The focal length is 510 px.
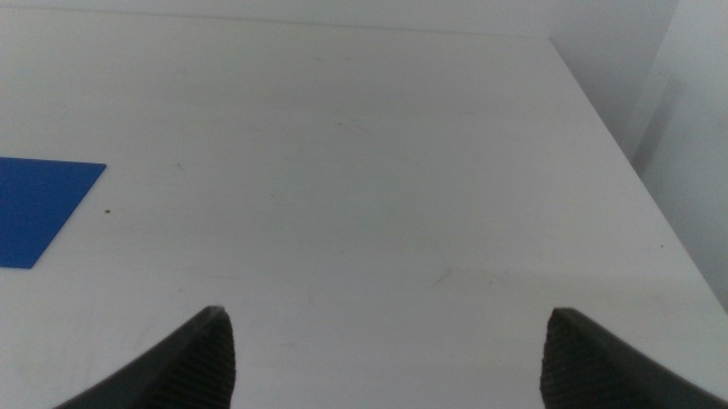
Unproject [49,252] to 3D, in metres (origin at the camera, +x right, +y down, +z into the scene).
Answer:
(-0.192, 0.030, 0.316)

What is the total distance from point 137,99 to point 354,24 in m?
0.29

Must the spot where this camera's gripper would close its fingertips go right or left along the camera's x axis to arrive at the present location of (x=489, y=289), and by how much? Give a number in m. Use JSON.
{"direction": "right", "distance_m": 0.070}

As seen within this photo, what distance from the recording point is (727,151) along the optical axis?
0.53 meters

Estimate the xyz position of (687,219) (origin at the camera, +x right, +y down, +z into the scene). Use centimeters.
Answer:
(36.2, 1.8, 57.8)

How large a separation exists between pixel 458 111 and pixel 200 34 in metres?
0.31

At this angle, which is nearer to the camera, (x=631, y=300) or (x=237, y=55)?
(x=631, y=300)

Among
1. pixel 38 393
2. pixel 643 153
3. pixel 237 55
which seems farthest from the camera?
pixel 643 153

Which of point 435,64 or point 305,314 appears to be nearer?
point 305,314

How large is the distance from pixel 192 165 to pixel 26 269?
0.430 ft

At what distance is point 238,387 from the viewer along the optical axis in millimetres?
253

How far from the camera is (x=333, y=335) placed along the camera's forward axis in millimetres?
280

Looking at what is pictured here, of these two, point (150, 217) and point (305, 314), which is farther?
point (150, 217)

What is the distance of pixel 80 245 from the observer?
321 millimetres

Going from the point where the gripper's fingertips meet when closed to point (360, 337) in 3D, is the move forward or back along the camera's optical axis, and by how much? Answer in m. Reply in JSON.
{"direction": "forward", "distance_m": 0.162}

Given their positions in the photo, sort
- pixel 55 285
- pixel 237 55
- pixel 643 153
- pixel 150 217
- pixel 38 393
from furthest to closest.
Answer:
pixel 643 153 > pixel 237 55 > pixel 150 217 > pixel 55 285 > pixel 38 393

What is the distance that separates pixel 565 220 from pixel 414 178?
11.3cm

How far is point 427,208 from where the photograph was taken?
370mm

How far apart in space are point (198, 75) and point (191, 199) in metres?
0.20

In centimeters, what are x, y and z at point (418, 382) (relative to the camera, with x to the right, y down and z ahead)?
(2.7, 9.1, 26.2)

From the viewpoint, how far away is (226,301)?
295 mm

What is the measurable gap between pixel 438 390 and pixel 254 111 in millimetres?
300

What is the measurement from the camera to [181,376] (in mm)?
90

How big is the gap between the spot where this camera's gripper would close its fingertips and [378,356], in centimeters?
16.1

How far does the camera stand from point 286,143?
0.42 m

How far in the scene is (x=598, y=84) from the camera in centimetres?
69.5

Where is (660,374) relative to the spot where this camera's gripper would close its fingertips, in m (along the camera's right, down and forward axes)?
(0.043, -0.003, -0.032)
